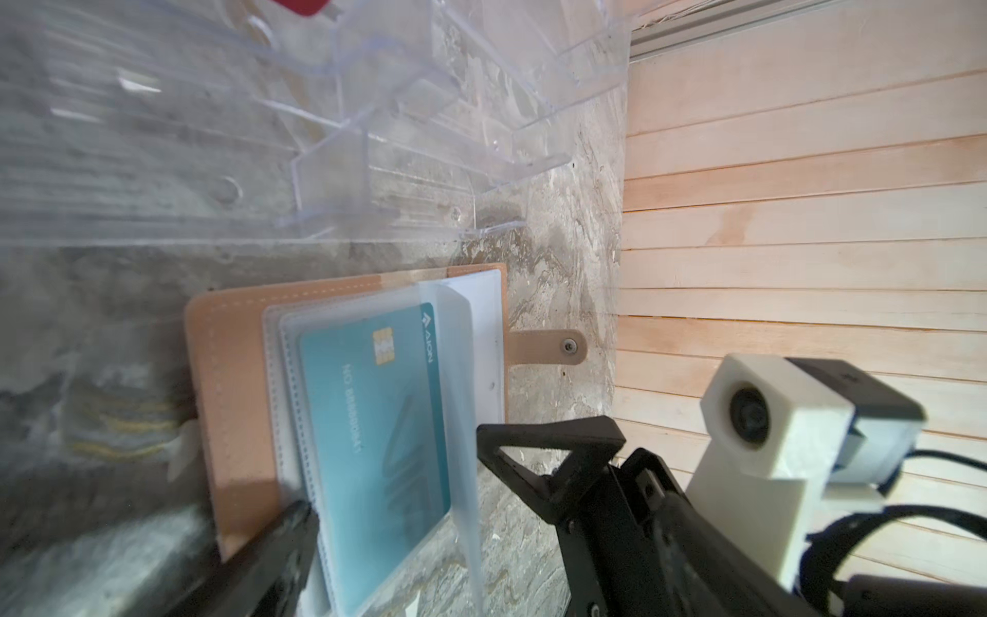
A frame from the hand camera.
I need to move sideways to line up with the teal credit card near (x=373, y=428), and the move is 36 mm left.
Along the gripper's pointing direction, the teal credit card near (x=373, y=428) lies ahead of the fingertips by 23 mm.
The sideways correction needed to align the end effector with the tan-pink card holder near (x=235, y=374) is 58 mm left.
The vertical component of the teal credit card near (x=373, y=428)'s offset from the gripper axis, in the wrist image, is 7 mm up.
